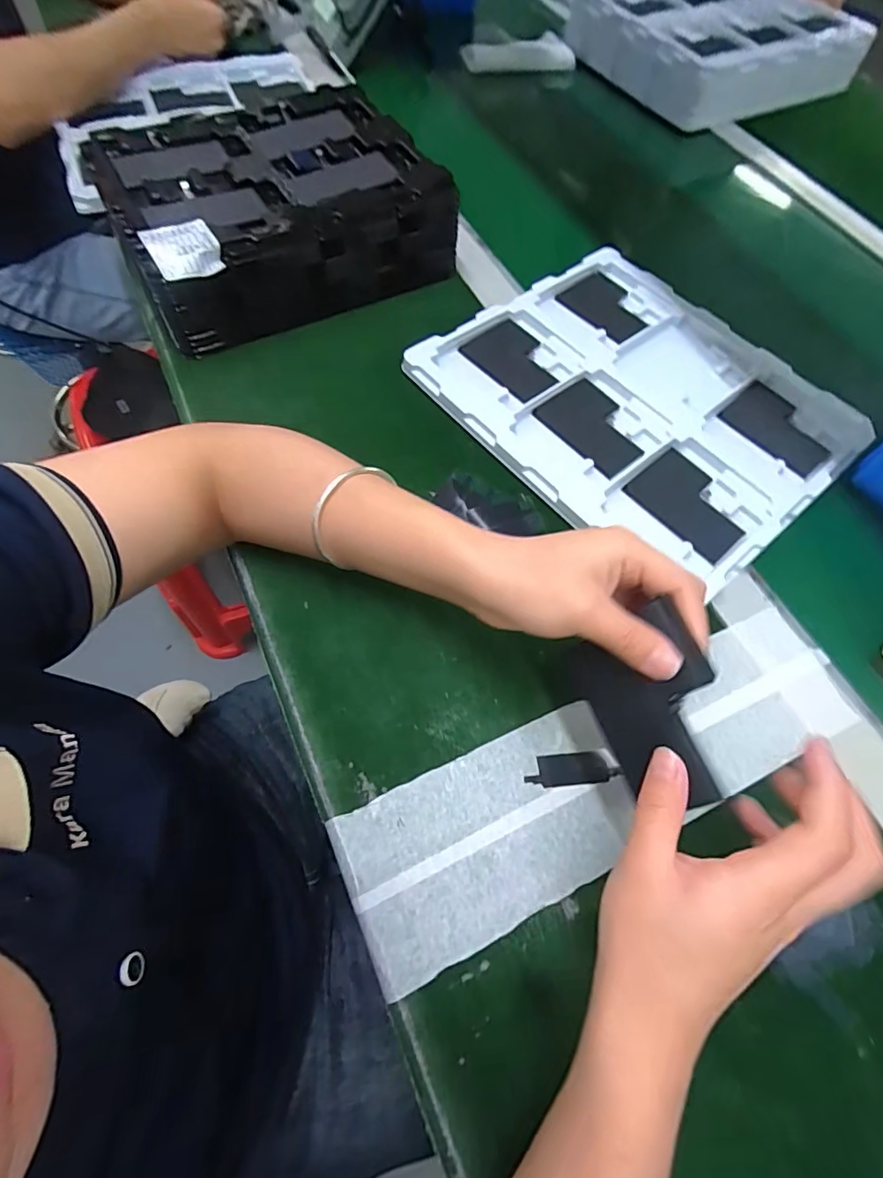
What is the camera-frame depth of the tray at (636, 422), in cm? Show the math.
Edges: (480, 311), (793, 522)
True span across the view ≈ 33.8 cm
Apparent span = √((793 - 480)² + (522 - 311)²) = 377 px
Focal length ≈ 500 px
Depth = focal length × true span / apparent span = 500 × 33.8 / 377 = 44.8 cm
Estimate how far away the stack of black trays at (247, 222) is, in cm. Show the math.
Edges: (122, 254), (444, 167)
True span across the view ≈ 32.5 cm
Apparent span = √((444 - 122)² + (254 - 167)²) = 334 px
Depth = focal length × true span / apparent span = 500 × 32.5 / 334 = 48.7 cm
